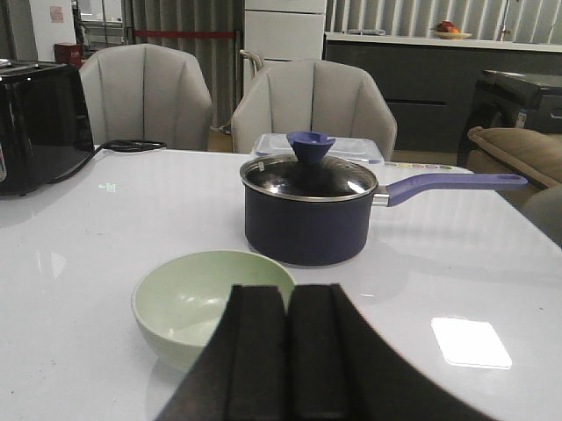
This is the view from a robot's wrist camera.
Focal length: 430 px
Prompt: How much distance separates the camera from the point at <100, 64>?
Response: 149.5 cm

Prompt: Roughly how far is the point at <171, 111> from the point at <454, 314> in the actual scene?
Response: 130.5 cm

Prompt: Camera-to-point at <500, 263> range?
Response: 54.8 cm

